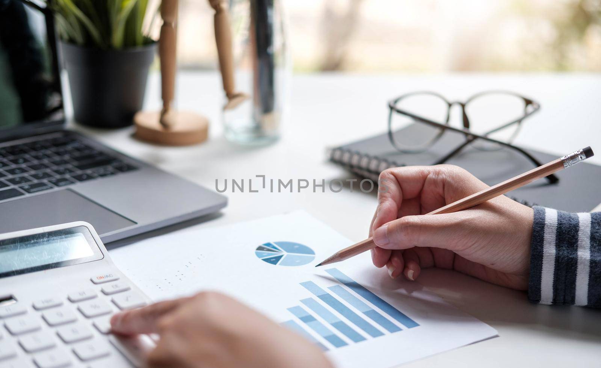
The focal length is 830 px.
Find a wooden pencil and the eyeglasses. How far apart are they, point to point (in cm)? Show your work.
Wooden pencil: pixel (479, 197), depth: about 49.5 cm
Eyeglasses: pixel (477, 121), depth: about 78.6 cm
Offset across the image: about 9.0 cm
Depth offset = 78.6 - 49.5 = 29.1 cm
Total distance = sqrt(offset across the image^2 + depth offset^2) = sqrt(9.0^2 + 29.1^2) = 30.5 cm
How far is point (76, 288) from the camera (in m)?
0.45
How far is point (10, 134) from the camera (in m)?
0.63
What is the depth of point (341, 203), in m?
0.59
